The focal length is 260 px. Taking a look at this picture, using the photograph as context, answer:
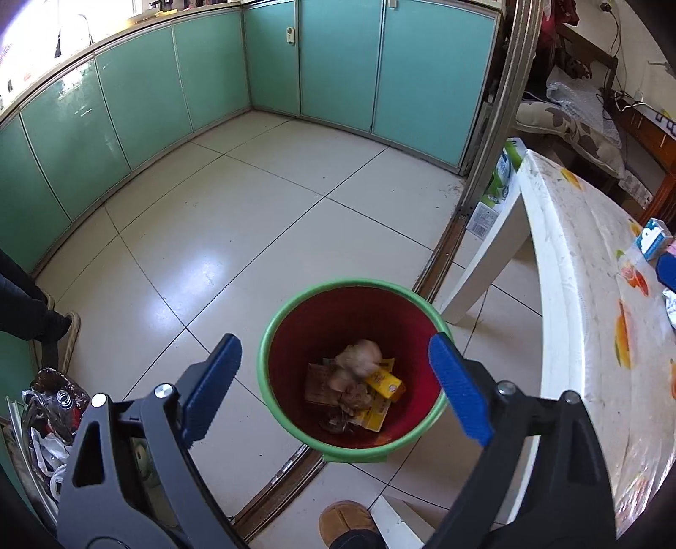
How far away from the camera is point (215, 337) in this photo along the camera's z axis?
0.563 m

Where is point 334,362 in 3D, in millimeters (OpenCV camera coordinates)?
(-3, 167, 428)

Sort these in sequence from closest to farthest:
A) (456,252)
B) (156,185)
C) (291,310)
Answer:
(291,310), (456,252), (156,185)

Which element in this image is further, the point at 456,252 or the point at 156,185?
the point at 156,185

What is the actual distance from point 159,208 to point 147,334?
532 mm

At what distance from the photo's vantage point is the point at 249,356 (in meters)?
0.542

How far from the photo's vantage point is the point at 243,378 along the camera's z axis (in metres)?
0.511

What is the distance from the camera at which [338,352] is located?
48.4 centimetres

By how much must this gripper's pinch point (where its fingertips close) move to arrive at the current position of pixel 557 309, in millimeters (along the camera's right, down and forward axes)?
(182, 1, 24)

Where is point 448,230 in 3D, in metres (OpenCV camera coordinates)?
(0.364, -0.113, 0.784)

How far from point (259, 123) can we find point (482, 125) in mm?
1117

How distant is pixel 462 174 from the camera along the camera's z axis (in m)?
0.954

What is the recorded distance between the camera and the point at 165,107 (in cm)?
90.5

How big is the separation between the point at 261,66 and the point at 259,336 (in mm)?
1388

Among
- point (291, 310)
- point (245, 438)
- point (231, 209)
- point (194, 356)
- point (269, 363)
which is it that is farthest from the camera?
point (231, 209)

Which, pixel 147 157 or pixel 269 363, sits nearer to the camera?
pixel 269 363

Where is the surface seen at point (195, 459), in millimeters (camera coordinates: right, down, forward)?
(-308, 423, 385)

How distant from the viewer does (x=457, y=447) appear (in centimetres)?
42.0

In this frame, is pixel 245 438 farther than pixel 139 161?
No

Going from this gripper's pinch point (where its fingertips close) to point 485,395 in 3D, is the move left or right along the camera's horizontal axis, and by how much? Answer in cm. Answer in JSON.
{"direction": "right", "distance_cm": 4.8}

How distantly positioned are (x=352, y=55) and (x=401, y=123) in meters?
0.371

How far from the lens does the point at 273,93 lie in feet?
3.930

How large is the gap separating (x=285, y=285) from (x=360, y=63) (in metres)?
0.938

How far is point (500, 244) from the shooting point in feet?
1.237

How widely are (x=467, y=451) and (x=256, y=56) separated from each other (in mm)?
1841

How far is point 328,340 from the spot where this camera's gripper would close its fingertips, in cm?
33.4

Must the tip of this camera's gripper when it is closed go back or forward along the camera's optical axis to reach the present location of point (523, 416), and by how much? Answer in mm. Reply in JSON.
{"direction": "back", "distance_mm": 78}
